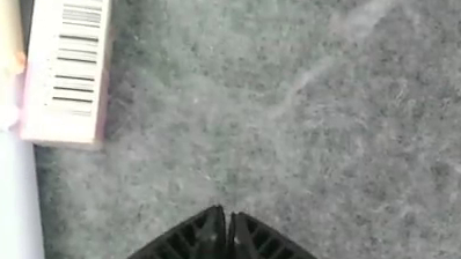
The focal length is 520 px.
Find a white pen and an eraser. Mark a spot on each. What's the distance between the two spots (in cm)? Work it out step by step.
White pen: pixel (2, 212), depth ≈ 13.5 cm
Eraser: pixel (72, 38), depth ≈ 14.1 cm
Gap across the image ≈ 4.8 cm
Depth gap = 14.1 - 13.5 = 0.6 cm
Distance = √(gap across the image² + depth gap²) = √(4.8² + 0.6²) = 4.8 cm
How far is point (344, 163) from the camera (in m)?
0.157
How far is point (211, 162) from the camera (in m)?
0.152
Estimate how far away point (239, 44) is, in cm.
15.6
